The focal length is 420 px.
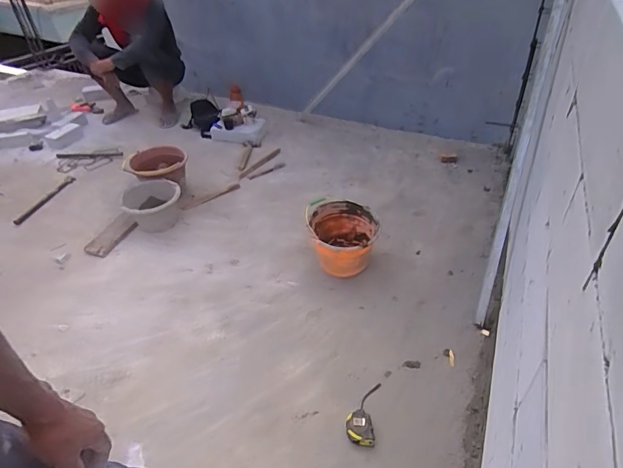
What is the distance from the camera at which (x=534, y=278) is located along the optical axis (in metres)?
0.894

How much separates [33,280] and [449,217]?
1.728 meters

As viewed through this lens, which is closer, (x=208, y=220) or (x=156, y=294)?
(x=156, y=294)

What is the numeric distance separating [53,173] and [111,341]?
1286mm

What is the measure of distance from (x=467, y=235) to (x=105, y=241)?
1538 millimetres

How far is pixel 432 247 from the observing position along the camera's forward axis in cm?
169.3

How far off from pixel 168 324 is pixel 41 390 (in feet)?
3.413

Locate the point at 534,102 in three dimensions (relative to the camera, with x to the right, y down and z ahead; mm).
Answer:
(697, -411, 1252)

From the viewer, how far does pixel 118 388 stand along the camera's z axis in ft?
4.333

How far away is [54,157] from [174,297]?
1398mm

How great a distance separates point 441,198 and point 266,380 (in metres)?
1.142

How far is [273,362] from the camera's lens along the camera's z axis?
4.577 ft

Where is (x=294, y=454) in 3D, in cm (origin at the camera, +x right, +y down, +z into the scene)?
(-4.6, 61.6, 117.1)

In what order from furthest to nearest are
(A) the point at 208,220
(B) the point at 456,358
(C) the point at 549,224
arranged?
(A) the point at 208,220 > (B) the point at 456,358 > (C) the point at 549,224

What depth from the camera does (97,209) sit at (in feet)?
6.745

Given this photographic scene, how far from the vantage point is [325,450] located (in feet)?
3.830

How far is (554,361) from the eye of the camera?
61.2cm

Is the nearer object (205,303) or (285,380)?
(285,380)

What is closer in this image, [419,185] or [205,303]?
[205,303]

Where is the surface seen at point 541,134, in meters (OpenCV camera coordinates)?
(0.674, -0.292, 1.176)

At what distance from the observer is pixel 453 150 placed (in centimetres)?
206.2

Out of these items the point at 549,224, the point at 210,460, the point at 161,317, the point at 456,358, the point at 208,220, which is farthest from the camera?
the point at 208,220

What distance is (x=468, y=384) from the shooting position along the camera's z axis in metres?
1.259
